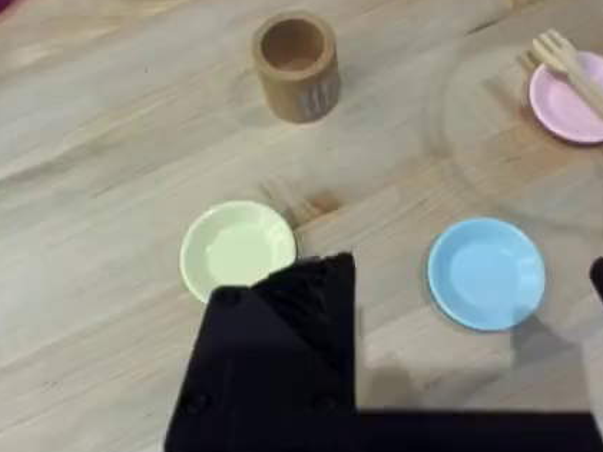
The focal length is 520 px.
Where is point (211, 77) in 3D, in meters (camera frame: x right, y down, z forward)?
(-0.071, -0.118, 0.429)

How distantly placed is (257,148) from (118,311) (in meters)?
0.153

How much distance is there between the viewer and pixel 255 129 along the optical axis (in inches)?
16.12

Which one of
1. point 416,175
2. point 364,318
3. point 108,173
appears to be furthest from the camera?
point 108,173

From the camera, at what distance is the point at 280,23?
371 mm

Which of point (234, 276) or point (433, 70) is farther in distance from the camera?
point (433, 70)

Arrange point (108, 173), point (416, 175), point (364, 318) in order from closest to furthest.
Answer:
point (364, 318), point (416, 175), point (108, 173)

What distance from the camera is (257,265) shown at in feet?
1.212

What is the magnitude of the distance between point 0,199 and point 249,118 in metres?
0.193

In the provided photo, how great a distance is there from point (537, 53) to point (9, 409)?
452mm

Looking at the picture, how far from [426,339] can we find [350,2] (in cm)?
28.5

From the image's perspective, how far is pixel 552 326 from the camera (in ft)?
1.102

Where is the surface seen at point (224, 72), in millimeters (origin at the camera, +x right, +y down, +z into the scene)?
(-61, -124, 429)

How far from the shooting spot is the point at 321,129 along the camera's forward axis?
40.3 centimetres

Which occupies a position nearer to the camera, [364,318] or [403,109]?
[364,318]

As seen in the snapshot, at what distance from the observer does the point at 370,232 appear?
0.372 meters

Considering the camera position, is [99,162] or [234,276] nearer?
[234,276]

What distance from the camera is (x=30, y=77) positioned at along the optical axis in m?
0.446

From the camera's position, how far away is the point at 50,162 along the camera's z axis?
1.372 feet

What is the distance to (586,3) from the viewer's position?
16.35 inches

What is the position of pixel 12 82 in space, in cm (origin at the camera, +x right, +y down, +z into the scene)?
(-23.0, -11.5, 44.6)

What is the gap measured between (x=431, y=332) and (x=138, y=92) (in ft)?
0.963

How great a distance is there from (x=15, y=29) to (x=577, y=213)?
18.68 inches
